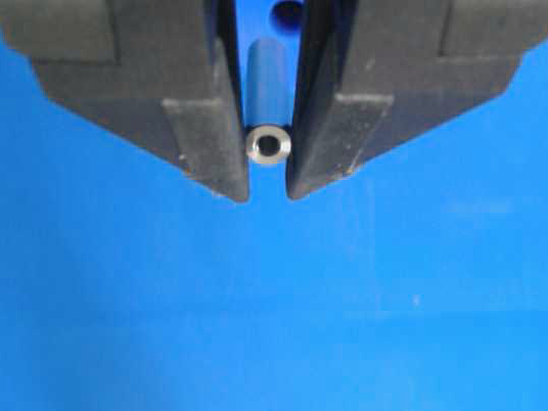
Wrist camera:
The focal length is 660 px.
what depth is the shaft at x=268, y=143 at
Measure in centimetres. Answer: about 15.5 cm
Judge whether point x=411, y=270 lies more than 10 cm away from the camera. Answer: yes
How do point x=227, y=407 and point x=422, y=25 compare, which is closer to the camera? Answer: point x=422, y=25
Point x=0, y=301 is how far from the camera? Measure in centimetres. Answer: about 36.1 cm
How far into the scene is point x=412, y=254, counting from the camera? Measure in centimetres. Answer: about 32.3 cm
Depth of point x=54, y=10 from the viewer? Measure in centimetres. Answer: about 7.0 cm
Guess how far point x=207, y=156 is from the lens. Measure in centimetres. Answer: about 11.4 cm
